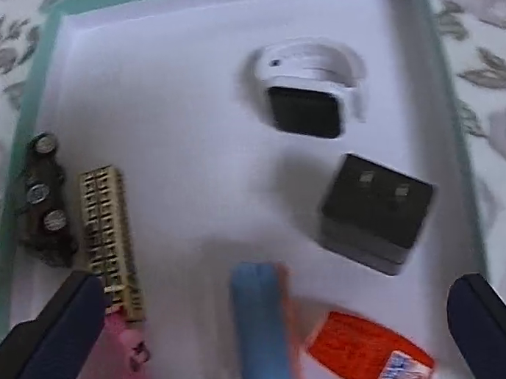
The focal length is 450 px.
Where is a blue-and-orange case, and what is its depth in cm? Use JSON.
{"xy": [268, 343], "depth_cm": 15.7}
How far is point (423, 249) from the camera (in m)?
0.199
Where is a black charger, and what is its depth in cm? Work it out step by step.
Position in the image: (375, 211)
Opposite edges: (324, 196), (420, 234)
Size in the image = sqrt((420 - 324)**2 + (234 - 196)**2) = 103 px
Actual size ~ 3.8 cm
Distance = focal length * actual size / size in the image = 450 * 3.8 / 103 = 16.6 cm
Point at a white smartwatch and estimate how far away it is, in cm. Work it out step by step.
Position in the image: (309, 93)
Opposite edges: (260, 88), (362, 88)
Size in the image = 362 - 260 = 102 px
Actual size ~ 4.8 cm
Distance = focal length * actual size / size in the image = 450 * 4.8 / 102 = 21.2 cm
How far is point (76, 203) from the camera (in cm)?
23.7
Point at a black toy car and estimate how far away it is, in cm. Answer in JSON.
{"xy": [44, 203], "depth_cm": 20.1}
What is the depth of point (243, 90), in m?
0.248
